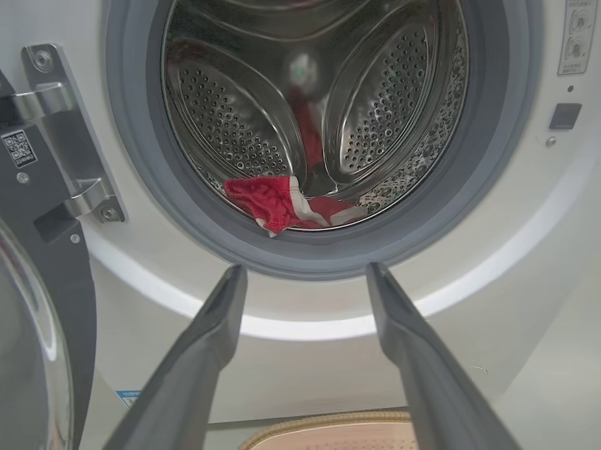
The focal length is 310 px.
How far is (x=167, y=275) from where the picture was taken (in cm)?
30.1

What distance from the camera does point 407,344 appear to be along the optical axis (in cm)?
6.9

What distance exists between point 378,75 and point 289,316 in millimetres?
390

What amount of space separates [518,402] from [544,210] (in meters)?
0.381

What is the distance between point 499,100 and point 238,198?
253mm

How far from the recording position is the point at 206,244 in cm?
28.4

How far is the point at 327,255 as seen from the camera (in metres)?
0.310

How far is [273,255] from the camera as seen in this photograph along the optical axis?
302 mm

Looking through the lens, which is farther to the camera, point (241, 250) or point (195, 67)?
point (195, 67)

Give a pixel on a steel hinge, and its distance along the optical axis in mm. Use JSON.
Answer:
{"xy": [58, 125], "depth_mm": 207}

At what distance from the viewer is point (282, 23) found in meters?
0.460

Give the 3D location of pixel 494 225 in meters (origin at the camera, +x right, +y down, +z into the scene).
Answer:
(0.184, 0.001, 0.288)

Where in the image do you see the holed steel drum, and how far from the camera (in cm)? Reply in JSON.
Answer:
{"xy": [226, 119], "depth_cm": 55.1}

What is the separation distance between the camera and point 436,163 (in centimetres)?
29.7

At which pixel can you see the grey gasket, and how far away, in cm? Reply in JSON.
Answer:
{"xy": [133, 157], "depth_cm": 23.3}

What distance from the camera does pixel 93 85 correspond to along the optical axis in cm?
20.5

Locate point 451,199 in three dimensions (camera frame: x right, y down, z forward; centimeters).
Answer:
(13.4, -2.2, 27.1)

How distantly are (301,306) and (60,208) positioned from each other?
9.17 inches

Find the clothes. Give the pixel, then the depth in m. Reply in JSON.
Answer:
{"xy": [277, 203], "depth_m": 0.335}

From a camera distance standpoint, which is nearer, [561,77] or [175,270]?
[561,77]

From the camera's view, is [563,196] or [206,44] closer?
[563,196]
